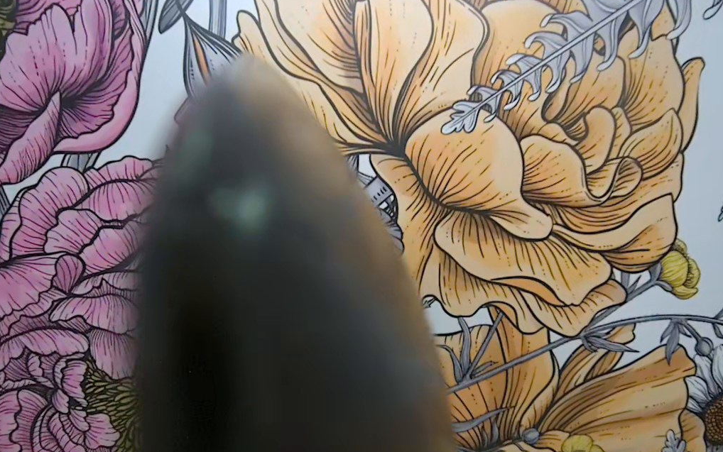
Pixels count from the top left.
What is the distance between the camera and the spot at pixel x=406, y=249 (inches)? About 14.4 in.
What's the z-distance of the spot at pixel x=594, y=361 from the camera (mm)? About 378 mm.
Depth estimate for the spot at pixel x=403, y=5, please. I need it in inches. About 13.4 in.
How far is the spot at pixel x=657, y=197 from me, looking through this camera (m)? About 0.353 m.
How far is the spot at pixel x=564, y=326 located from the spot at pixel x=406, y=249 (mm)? About 145 mm.
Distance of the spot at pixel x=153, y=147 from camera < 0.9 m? Yes.
